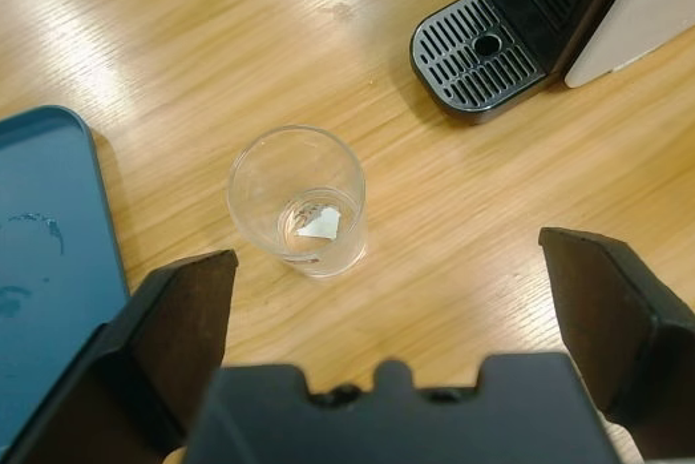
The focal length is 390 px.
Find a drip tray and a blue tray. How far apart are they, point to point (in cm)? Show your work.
Drip tray: at (475, 64), depth ≈ 27.7 cm
Blue tray: at (37, 263), depth ≈ 27.9 cm
Gap across the image ≈ 34.1 cm
Depth gap = 27.9 − 27.7 = 0.2 cm
Total distance = √(gap across the image² + depth gap²) = √(34.1² + 0.2²) = 34.1 cm
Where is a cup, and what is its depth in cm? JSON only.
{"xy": [297, 190], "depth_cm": 28.8}
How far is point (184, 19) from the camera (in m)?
0.31
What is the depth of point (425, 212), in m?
0.29
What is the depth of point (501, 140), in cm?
29.6
